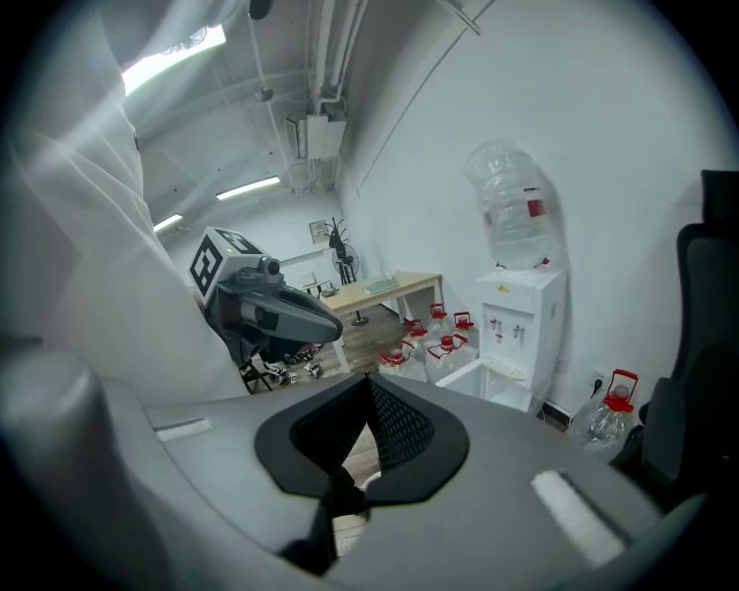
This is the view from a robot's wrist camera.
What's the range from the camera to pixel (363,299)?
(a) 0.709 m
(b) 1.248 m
b
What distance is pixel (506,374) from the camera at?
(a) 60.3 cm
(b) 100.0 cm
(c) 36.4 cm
a
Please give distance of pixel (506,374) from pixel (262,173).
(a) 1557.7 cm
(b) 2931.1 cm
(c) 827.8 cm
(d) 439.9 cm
d
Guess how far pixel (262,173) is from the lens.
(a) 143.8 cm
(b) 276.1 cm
b
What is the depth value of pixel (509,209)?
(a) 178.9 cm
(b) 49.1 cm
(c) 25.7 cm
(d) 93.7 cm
b
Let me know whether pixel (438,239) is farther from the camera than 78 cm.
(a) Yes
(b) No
a
